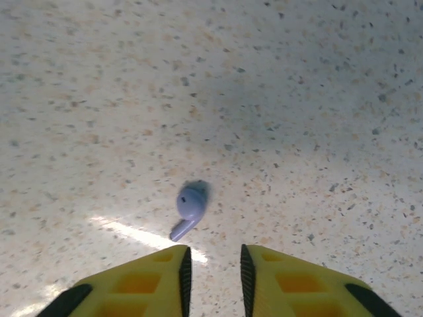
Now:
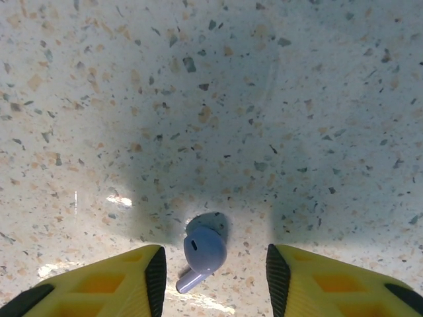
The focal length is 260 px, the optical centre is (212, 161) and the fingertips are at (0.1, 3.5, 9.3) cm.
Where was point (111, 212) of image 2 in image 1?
[127, 179]
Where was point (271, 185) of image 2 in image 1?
[236, 161]
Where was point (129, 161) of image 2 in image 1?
[143, 141]
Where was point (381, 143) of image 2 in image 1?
[304, 133]
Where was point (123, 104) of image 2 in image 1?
[142, 104]
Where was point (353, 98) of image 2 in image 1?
[283, 104]
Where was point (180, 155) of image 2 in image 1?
[177, 138]
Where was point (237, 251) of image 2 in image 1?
[213, 211]
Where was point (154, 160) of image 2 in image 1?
[159, 141]
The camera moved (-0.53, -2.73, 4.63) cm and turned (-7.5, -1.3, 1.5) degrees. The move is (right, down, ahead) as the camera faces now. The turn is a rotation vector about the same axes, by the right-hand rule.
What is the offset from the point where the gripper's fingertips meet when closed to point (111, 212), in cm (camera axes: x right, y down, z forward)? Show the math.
Match in image 1: (127, 179)
Lens distortion: small
Corrected for the turn = (127, 179) rotated by (7.5, 1.3, -1.5) degrees = (134, 147)
Shift in y = 147 - 212 = -65 px
Pixels from centre = 147 - 161 = -14 px
Depth = (focal length * move down - pixels from centre * move ahead) / shift = (260 * (-2.73) - (-14) * 4.63) / (-65) = (-709.8 - (-64.82)) / (-65) = -644.98 / (-65) = 9.9 cm
Right of the camera = (x - centre x) * depth / focal length = (111 - 212) * 9.9 / 260 = -3.8 cm
Down from the camera = (y - centre y) * depth / focal length = (212 - 161) * 9.9 / 260 = 1.9 cm
Offset = (right, down, depth) - fingertips = (-3.8, 1.9, 9.9) - (0.1, 3.5, 9.3) = (-3.9, -1.6, 0.6) cm
Would the fingertips close on that exact spot? maybe
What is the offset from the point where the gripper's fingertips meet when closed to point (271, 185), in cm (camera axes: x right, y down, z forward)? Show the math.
Match in image 1: (236, 161)
Lens distortion: small
Corrected for the turn = (236, 161) rotated by (7.5, 1.3, -1.5) degrees = (242, 126)
Shift in y = 126 - 185 = -59 px
Pixels from centre = 126 - 161 = -35 px
Depth = (focal length * move down - pixels from centre * move ahead) / shift = (260 * (-2.73) - (-35) * 4.63) / (-59) = (-709.8 - (-162.05)) / (-59) = -547.75 / (-59) = 9.3 cm
Right of the camera = (x - centre x) * depth / focal length = (271 - 212) * 9.3 / 260 = 2.1 cm
Down from the camera = (y - centre y) * depth / focal length = (185 - 161) * 9.3 / 260 = 0.9 cm
Offset = (right, down, depth) - fingertips = (2.1, 0.9, 9.3) - (0.1, 3.5, 9.3) = (2.0, -2.6, 0.0) cm
Would the fingertips close on that exact spot? no
